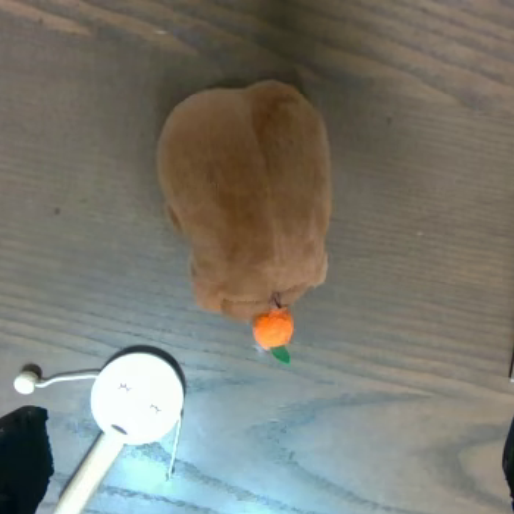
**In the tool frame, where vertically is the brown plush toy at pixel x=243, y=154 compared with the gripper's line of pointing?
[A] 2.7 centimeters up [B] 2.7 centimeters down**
[A]

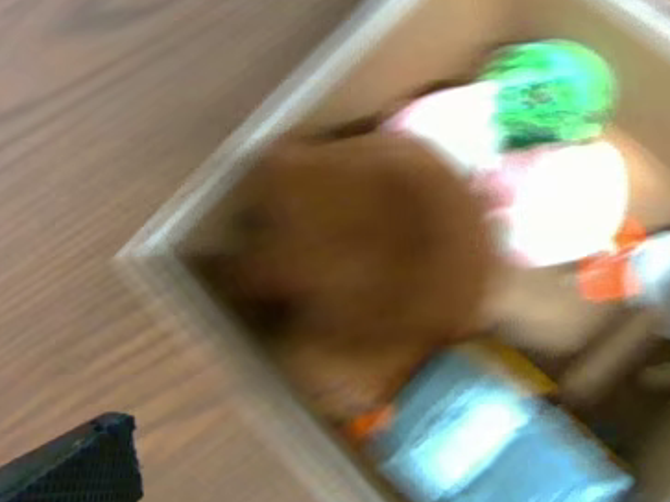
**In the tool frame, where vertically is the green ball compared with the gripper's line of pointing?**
2.0 centimeters up

